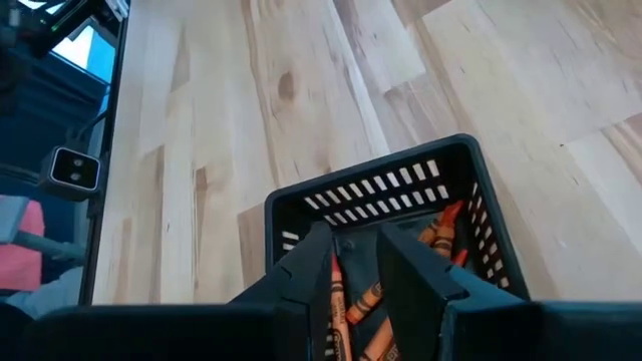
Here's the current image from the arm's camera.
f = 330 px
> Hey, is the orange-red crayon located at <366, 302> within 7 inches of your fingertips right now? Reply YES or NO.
YES
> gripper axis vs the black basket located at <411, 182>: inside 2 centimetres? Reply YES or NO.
NO
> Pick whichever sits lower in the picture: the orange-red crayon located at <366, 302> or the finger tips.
the orange-red crayon located at <366, 302>
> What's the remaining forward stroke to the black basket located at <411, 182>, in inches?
2.6
